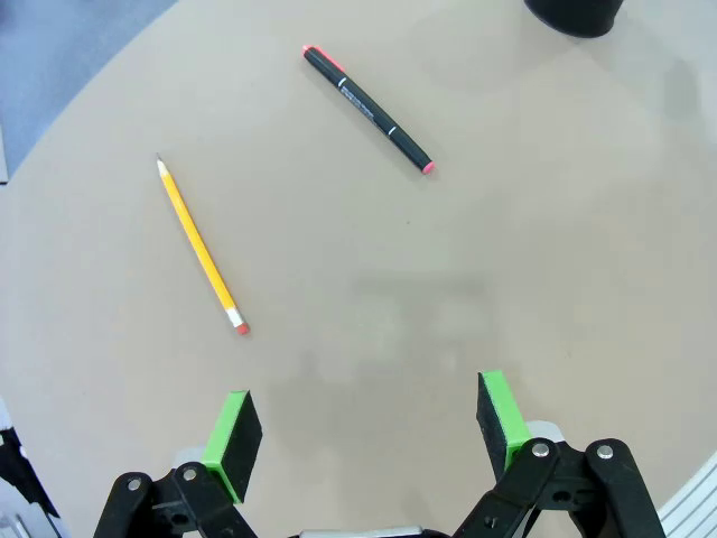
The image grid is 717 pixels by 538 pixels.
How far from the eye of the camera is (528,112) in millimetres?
246

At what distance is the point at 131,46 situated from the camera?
313mm

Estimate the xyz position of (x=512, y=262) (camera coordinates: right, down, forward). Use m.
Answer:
(0.094, -0.009, 0.239)

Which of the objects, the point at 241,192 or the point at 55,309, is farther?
the point at 55,309

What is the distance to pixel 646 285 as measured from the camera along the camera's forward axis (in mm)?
222

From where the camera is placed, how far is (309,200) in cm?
26.4

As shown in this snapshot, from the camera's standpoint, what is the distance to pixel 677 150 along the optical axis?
225mm

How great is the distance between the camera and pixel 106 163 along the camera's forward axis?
0.982 ft

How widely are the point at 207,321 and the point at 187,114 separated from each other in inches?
6.51

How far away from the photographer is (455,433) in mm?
234

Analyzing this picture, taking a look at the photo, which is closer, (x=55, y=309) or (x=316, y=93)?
(x=316, y=93)

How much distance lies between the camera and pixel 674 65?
0.229m

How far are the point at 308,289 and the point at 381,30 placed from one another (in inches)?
7.92

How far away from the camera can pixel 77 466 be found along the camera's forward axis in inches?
10.89

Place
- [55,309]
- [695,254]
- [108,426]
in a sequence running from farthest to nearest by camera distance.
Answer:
[55,309] > [108,426] > [695,254]

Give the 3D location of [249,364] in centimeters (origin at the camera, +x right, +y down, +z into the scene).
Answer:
(-7.4, 5.8, 25.9)

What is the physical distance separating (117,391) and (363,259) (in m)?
0.222

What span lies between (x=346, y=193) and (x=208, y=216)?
0.332 feet

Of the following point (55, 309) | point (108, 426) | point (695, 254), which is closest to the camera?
point (695, 254)

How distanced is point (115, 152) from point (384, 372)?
287mm

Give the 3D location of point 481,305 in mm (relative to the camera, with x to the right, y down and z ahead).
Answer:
(74, 17, 240)

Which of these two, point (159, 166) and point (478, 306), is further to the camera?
point (159, 166)

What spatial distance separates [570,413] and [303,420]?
172 mm
